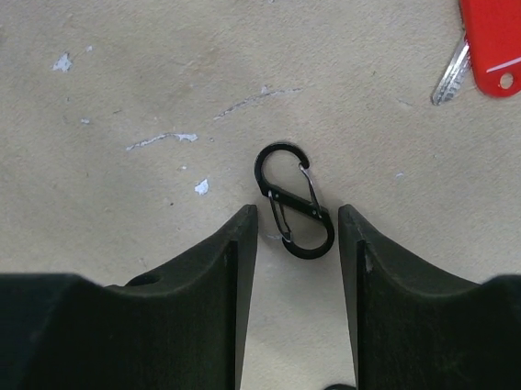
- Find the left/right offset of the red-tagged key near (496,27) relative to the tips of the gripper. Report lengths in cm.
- 7.1 centimetres to the right
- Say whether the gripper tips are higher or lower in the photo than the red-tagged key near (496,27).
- lower
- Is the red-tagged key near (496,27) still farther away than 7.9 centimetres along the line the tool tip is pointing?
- no
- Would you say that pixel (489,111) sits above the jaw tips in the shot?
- yes
